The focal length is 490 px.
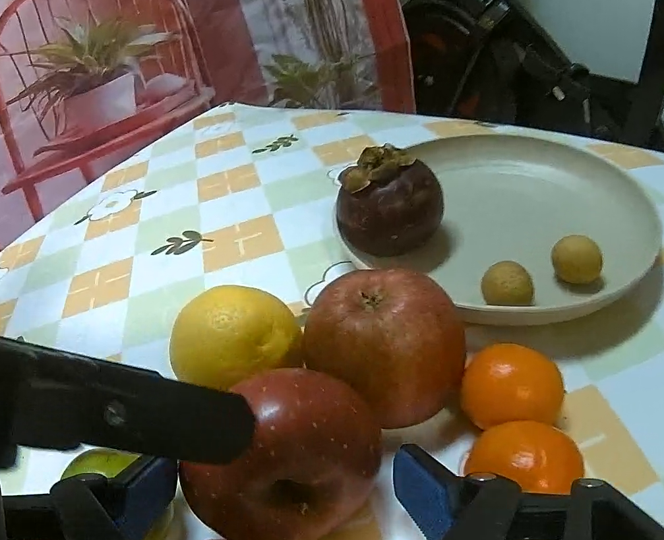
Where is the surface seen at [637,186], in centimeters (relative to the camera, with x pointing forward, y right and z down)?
(25.1, 18.2, -5.5)

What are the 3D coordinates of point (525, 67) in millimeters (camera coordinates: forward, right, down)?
(755, 337, -354)

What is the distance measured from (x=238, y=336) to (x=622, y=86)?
93.8 cm

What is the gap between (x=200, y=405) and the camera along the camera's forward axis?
9.0 centimetres

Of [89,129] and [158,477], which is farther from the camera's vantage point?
[89,129]

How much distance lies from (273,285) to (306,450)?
0.561 feet

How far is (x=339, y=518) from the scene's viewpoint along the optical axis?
0.127 metres

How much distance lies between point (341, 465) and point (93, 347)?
0.667 ft

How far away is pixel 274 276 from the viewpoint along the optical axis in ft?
0.947

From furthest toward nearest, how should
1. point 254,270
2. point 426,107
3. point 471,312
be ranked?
point 426,107 → point 254,270 → point 471,312

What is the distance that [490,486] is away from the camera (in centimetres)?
8.8

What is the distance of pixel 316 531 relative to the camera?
0.125 m

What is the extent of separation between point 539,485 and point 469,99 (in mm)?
1126

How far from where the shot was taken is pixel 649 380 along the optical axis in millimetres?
178

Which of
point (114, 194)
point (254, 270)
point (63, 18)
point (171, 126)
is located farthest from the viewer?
point (171, 126)

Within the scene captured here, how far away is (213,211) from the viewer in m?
0.366

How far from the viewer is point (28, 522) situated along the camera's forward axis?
7.1cm

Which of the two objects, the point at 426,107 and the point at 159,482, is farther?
the point at 426,107

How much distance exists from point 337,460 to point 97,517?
0.067 m

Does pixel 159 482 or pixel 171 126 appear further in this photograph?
pixel 171 126

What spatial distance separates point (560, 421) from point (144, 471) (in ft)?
0.500

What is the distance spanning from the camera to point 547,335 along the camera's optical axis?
20.9 cm

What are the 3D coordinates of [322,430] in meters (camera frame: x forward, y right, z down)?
(0.120, -0.002, 0.040)
